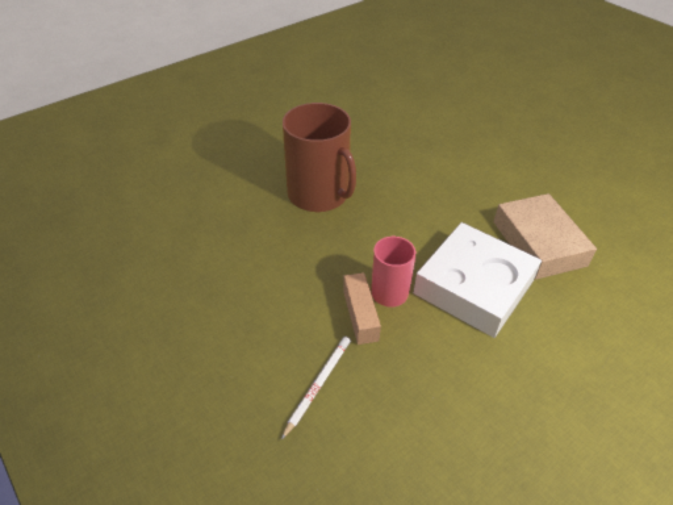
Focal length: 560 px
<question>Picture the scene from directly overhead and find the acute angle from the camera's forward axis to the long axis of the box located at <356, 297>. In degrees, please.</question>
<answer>12</answer>
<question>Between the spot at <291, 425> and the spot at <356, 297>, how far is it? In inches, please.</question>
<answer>6.4</answer>
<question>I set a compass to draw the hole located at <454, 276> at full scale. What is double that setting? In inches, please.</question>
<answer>1.0</answer>
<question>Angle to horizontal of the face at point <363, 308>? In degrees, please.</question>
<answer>0</answer>
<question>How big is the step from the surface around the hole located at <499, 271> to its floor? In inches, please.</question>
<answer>0.3</answer>
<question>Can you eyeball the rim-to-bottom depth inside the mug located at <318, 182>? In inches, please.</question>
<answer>4.5</answer>
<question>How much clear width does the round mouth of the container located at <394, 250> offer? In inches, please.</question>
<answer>1.7</answer>
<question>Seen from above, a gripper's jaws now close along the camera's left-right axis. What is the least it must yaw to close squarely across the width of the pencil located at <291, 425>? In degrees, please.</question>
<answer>28</answer>
